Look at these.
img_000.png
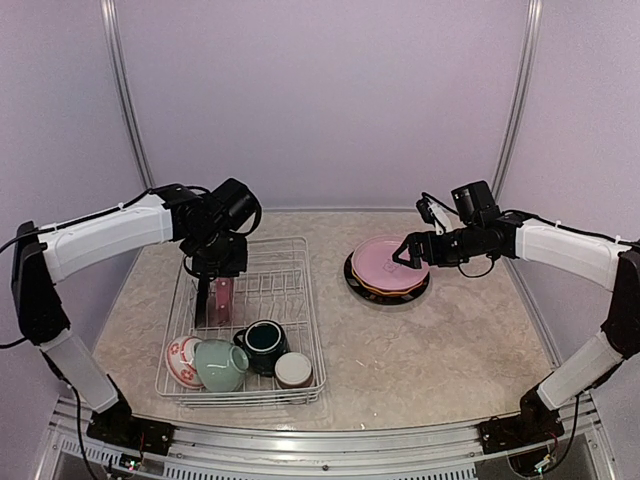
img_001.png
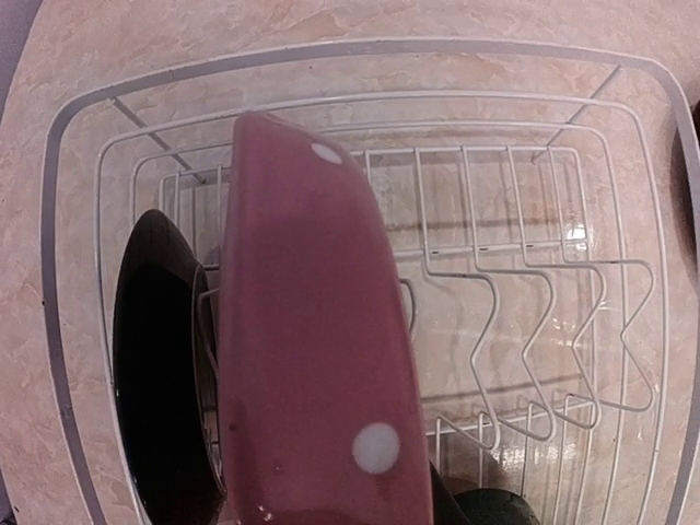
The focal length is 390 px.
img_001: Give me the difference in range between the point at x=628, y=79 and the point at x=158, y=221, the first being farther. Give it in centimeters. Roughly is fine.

10 centimetres.

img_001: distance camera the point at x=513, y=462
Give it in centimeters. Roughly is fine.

24 centimetres.

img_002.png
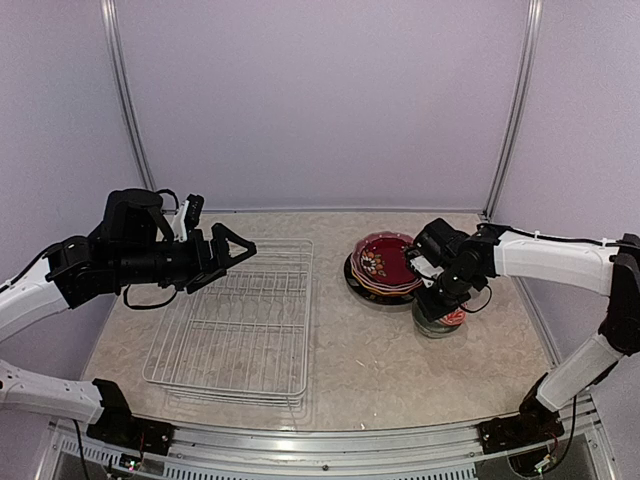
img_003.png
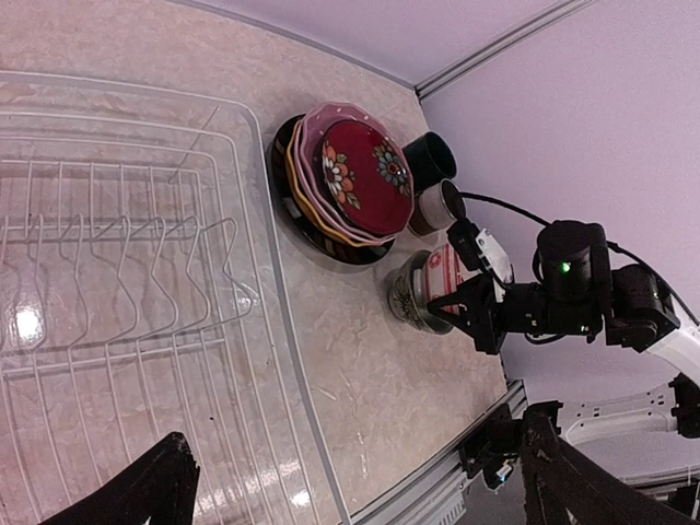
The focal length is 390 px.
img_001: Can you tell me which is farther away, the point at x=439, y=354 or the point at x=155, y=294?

The point at x=439, y=354.

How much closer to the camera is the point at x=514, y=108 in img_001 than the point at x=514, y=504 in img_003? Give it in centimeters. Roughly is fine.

39 centimetres.

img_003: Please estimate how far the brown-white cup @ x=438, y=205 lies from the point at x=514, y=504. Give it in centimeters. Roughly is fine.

61 centimetres.

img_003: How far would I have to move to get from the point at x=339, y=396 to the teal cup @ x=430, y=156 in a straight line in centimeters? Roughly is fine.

38 centimetres.

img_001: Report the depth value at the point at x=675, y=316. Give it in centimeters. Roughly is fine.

23 centimetres.

